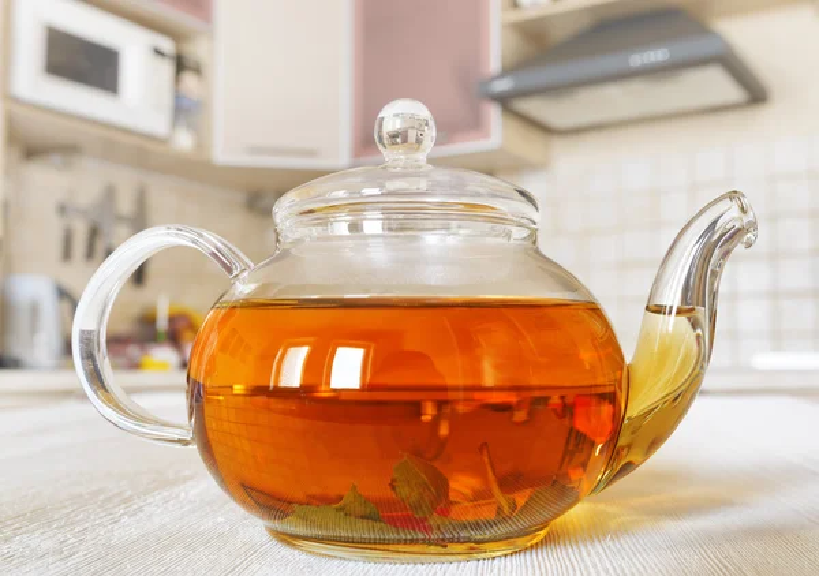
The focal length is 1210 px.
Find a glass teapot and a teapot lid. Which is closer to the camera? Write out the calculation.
Glass teapot: pixel (422, 362), depth: about 33.6 cm
Teapot lid: pixel (407, 180), depth: about 37.0 cm
Comparison: 33.6 < 37.0
Answer: glass teapot
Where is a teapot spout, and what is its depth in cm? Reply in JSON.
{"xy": [679, 330], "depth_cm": 38.7}
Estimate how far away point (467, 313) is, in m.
0.347
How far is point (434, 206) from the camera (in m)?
0.366
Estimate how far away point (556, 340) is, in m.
0.351
